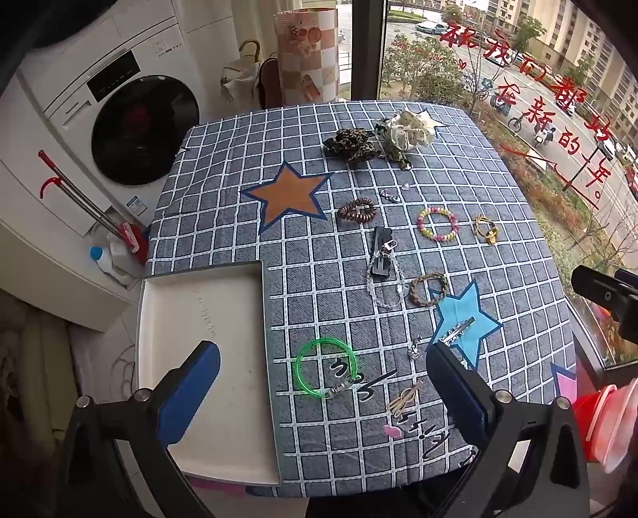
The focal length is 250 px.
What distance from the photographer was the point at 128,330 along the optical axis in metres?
0.89

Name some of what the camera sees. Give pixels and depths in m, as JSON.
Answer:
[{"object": "grid-check tablecloth", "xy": [499, 239], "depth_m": 0.353}]

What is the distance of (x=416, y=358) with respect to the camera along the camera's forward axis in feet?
0.95

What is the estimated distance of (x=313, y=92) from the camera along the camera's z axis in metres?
0.62

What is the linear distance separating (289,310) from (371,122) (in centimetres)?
44.8

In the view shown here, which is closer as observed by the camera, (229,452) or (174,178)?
(229,452)

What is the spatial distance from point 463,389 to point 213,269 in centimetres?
32.8

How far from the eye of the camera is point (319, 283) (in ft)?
1.11

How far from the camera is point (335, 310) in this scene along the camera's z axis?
12.75 inches

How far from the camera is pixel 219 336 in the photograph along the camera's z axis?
0.31 m

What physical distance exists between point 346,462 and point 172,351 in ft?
0.95

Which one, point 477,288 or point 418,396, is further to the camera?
point 477,288

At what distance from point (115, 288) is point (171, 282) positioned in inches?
35.64

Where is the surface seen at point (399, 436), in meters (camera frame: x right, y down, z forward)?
(0.100, 0.211, 0.254)

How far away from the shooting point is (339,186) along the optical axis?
0.40 meters

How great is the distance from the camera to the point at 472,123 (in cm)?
48.8

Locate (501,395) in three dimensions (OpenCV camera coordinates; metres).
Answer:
(0.063, 0.043, 0.061)

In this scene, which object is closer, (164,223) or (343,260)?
(343,260)
